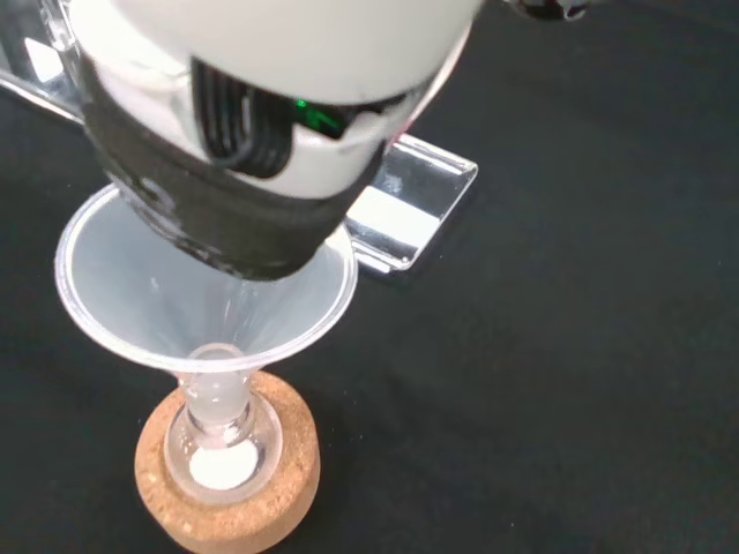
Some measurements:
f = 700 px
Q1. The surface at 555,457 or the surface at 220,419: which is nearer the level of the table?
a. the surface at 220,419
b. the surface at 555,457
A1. b

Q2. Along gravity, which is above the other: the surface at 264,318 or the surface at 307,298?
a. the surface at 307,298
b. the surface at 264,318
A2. a

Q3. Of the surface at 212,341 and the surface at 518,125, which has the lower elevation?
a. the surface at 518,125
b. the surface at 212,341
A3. a

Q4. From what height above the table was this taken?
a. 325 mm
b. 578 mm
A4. a

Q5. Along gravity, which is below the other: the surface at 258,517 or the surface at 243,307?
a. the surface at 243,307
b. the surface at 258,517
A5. b

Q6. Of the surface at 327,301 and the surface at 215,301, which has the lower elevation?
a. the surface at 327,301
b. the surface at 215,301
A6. b

